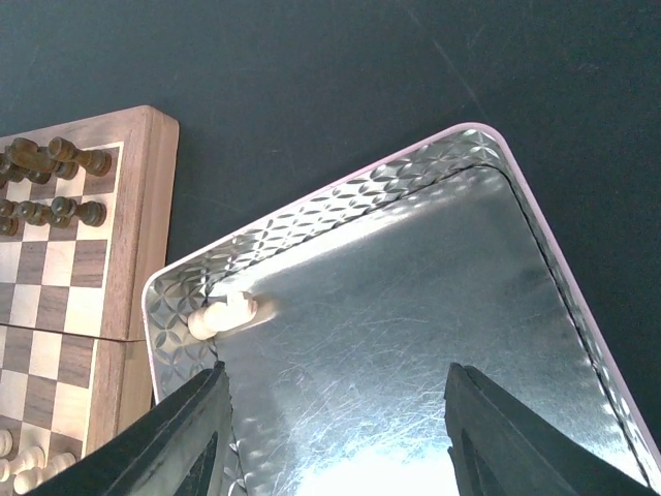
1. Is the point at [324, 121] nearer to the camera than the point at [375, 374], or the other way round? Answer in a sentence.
Looking at the point at [375, 374] and the point at [324, 121], the camera sits closer to the point at [375, 374].
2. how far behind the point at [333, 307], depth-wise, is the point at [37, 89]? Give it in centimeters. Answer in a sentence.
The depth of the point at [37, 89] minus the depth of the point at [333, 307] comes out to 15.1 cm.
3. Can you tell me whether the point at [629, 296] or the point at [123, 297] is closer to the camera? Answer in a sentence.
Of the point at [629, 296] and the point at [123, 297], the one in front from the camera's view is the point at [629, 296].
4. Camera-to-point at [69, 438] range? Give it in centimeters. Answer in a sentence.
The depth of the point at [69, 438] is 23.5 cm.
